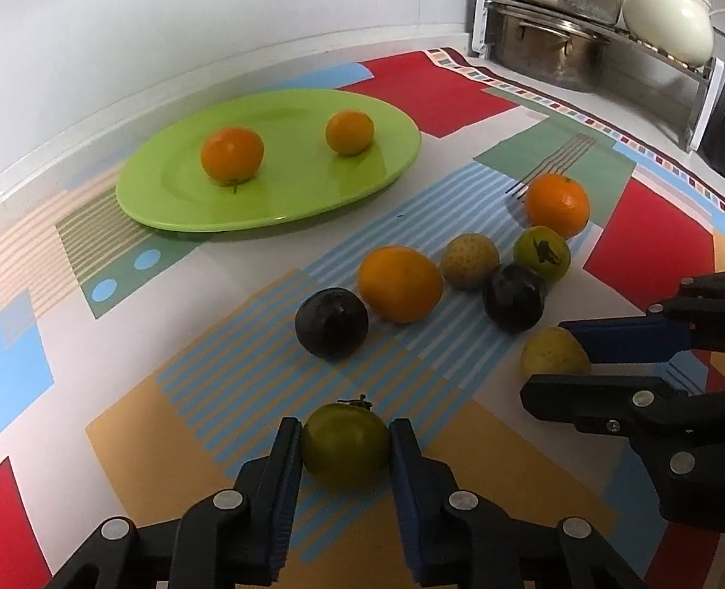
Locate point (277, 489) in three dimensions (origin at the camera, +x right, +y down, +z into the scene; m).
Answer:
(-0.020, 0.045, 0.079)

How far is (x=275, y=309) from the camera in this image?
16.7cm

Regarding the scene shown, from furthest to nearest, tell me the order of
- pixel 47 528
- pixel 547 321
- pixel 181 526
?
pixel 547 321 → pixel 47 528 → pixel 181 526

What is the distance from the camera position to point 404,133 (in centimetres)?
25.2

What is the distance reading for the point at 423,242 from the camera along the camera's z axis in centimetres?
19.8

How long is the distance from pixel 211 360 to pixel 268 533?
96 mm

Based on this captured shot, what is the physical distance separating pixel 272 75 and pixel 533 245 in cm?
31.6

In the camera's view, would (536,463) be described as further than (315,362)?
No

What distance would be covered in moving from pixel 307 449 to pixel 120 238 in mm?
191

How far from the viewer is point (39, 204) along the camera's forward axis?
0.221 m

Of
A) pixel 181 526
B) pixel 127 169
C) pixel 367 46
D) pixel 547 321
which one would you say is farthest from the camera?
pixel 367 46

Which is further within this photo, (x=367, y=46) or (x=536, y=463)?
(x=367, y=46)

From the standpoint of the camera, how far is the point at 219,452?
0.122m

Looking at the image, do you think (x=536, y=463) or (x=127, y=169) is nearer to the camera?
(x=536, y=463)

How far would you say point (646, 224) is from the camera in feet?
0.748

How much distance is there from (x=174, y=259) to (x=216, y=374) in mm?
83

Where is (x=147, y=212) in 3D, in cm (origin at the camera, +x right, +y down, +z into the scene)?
(-12.3, -5.0, 19.1)

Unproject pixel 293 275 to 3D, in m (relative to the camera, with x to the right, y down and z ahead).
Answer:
(-0.033, -0.009, 0.181)

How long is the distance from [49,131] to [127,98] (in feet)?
0.248

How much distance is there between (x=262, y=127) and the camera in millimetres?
289

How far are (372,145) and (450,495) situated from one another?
0.762 feet

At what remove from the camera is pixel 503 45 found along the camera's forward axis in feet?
1.625

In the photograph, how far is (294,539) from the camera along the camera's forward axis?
10.2 cm
